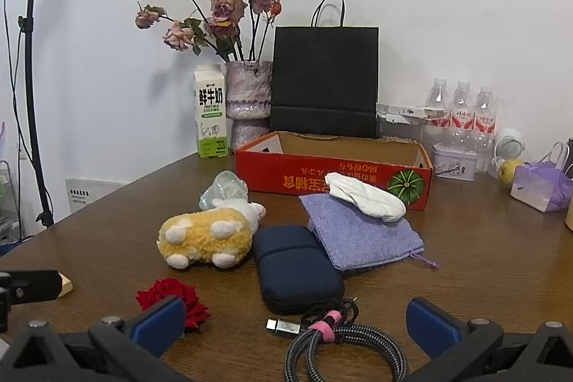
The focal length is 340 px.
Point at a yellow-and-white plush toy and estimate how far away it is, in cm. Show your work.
Location: (218, 236)
Endpoints: (159, 234), (254, 233)
Size in pixels = √((254 - 159)² + (234 - 233)²) = 95 px
Real size ≈ 10.3 cm
Depth = focal length · real size / size in pixels = 340 · 10.3 / 95 = 36.9 cm
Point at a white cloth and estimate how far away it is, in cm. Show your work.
Location: (373, 201)
Endpoints: (325, 181), (404, 215)
Size in pixels = √((404 - 325)² + (215 - 181)²) = 86 px
Real size ≈ 10.2 cm
Depth = focal length · real size / size in pixels = 340 · 10.2 / 86 = 40.3 cm
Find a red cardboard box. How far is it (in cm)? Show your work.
Location: (279, 162)
Endpoints: (235, 155), (431, 178)
Size in pixels = √((431 - 235)² + (178 - 155)²) = 197 px
Real size ≈ 32.6 cm
Depth = focal length · real size / size in pixels = 340 · 32.6 / 197 = 56.3 cm
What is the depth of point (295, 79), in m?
0.762
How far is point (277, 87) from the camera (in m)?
0.779
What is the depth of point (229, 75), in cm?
78.2
